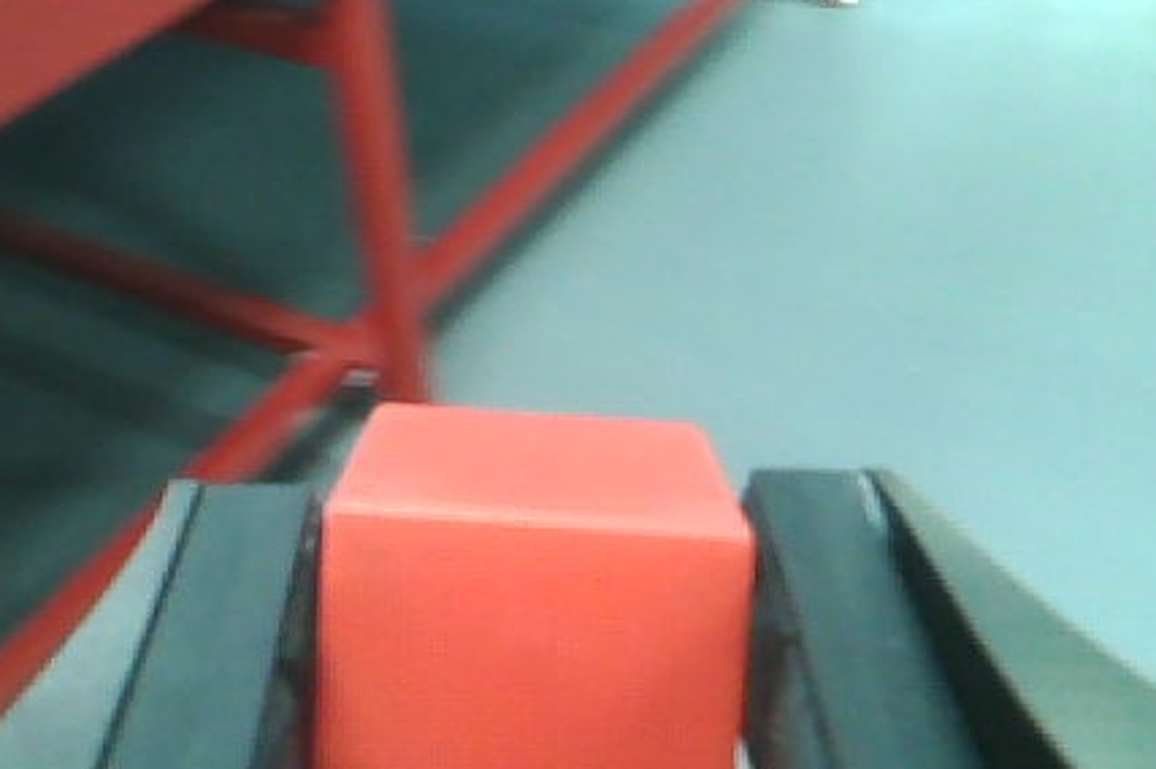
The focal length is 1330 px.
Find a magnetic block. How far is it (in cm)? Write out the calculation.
Position in the image: (534, 578)
Edge pixels: (320, 649), (742, 666)
Apparent size = √((742 − 320)² + (666 − 649)²) = 422 px
Actual size ≈ 3.4 cm
Depth = focal length × actual size / apparent size = 1330 × 3.4 / 422 = 10.7 cm
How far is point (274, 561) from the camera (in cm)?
10.2
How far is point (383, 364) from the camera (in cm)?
149.0
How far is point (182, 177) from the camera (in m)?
2.13
